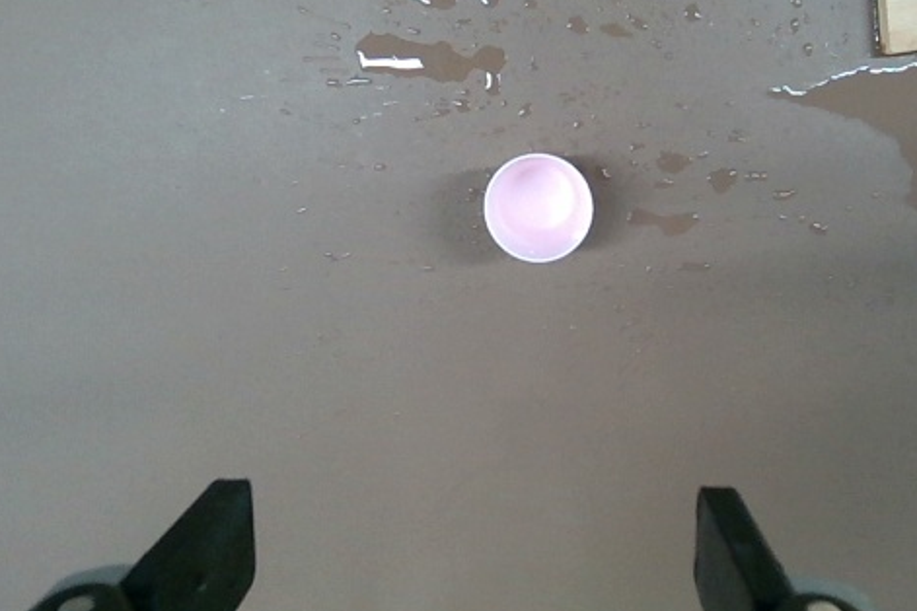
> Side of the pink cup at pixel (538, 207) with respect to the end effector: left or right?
Right
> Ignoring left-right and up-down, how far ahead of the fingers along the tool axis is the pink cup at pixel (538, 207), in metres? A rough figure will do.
0.42 metres
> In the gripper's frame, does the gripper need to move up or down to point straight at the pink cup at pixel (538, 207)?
Up
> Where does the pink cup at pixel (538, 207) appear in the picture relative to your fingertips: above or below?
Above
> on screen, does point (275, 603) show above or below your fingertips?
Below
